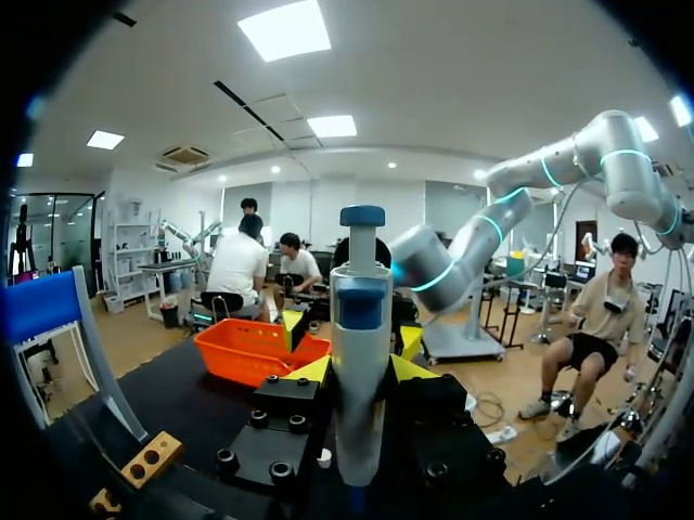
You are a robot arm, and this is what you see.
the point at (307, 225) range from camera (meters):
5.3
the point at (211, 347) z-depth (meters):
0.4
sensor-to-point at (509, 411) distance (meters):
1.1
the point at (451, 108) range from camera (meters):
2.0
real distance the point at (178, 219) to the point at (483, 134) (meters):
6.2
distant one of the point at (178, 219), the point at (483, 134):
point at (178, 219)
